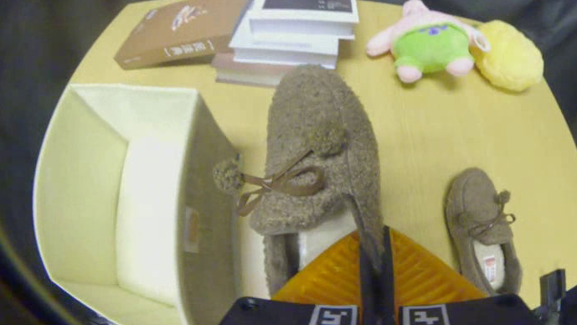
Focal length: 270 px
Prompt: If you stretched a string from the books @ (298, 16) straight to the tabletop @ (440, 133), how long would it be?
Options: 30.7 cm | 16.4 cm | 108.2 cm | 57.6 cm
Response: 30.7 cm

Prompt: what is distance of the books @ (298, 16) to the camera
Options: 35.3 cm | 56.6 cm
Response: 35.3 cm

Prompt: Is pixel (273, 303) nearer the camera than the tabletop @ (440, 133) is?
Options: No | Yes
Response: Yes

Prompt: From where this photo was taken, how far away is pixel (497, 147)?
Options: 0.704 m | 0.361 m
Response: 0.361 m

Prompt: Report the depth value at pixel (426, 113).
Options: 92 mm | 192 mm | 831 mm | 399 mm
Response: 399 mm

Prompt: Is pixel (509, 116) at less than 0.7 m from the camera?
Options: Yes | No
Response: Yes

